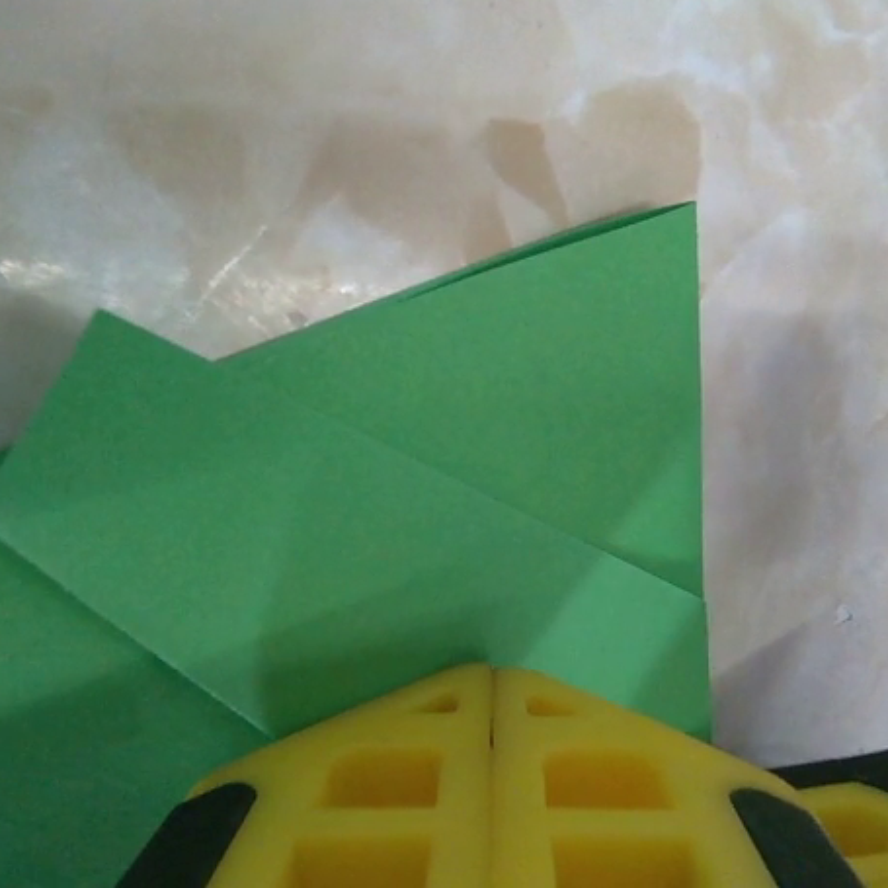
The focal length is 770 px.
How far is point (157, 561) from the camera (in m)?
0.061
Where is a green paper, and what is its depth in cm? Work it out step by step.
Location: (309, 570)
Opposite edges: (284, 733), (417, 463)
Size in the image = sqrt((417 - 284)^2 + (733 - 463)^2) = 301 px
True size ≈ 2.9 cm
Depth = focal length * true size / size in the image = 770 * 2.9 / 301 = 7.4 cm
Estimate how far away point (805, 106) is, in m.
0.121
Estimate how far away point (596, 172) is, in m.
0.091
